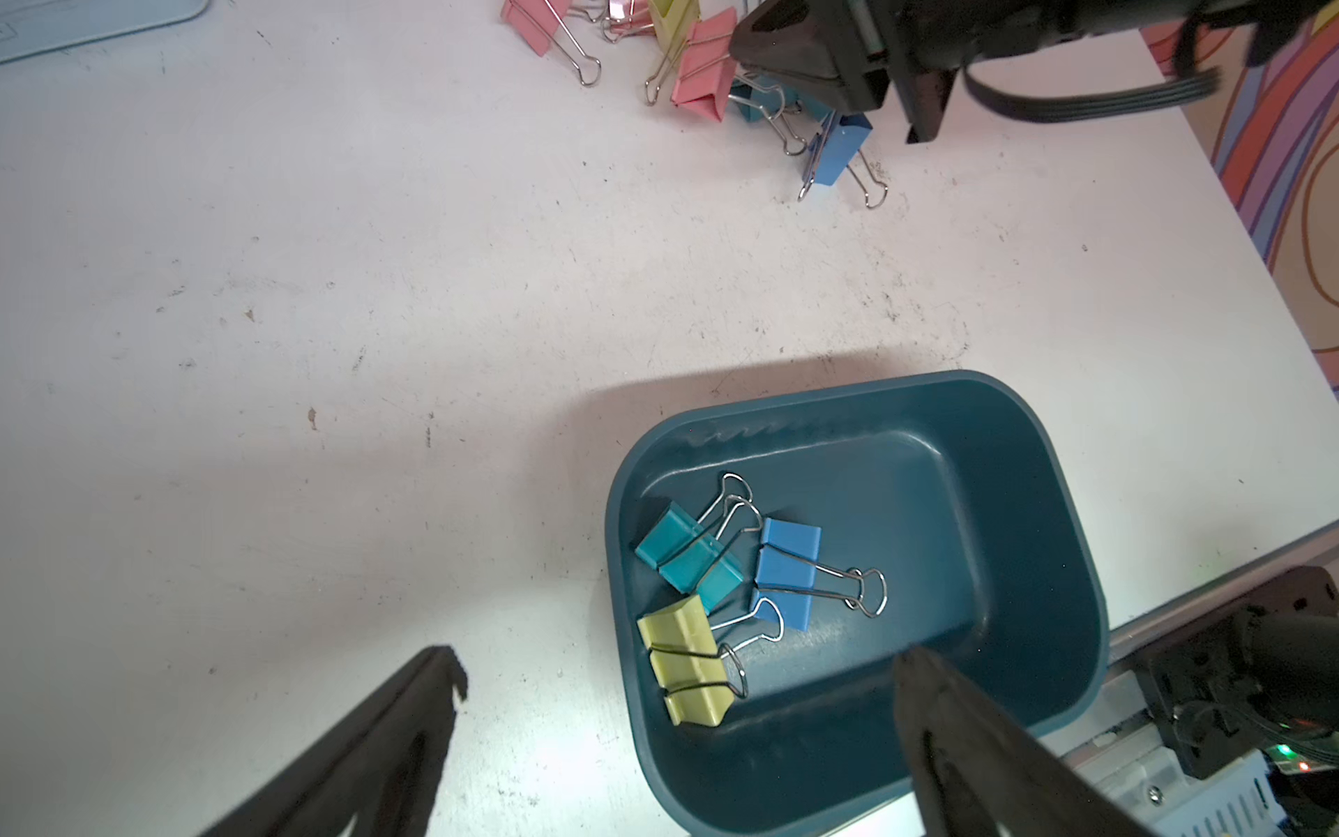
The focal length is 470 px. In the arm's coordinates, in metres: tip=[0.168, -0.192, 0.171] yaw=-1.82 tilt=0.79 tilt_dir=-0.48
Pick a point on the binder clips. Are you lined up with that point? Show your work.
Binder clips: at (688, 555)
Going straight down, the gripper lands at: (616, 619)
Error right in the picture ~ 0.042 m
Error up in the picture ~ 0.023 m
Picture right, in the arm's axes = (cos(yaw), sin(yaw)) = (cos(-1.82), sin(-1.82)) = (-0.247, -0.969)
Picture up, in the arm's axes = (-sin(yaw), cos(yaw)) = (0.969, -0.247)
Move = error right * picture right + error up * picture up = 0.042 * (-0.247, -0.969) + 0.023 * (0.969, -0.247) = (0.012, -0.046) m
Goal = tip + move = (0.168, -0.192) + (0.012, -0.046) = (0.180, -0.238) m
Length of the move = sqrt(0.012**2 + (-0.046)**2) = 0.048 m
Lined up (within 0.02 m)? 0.048 >= 0.02, so no
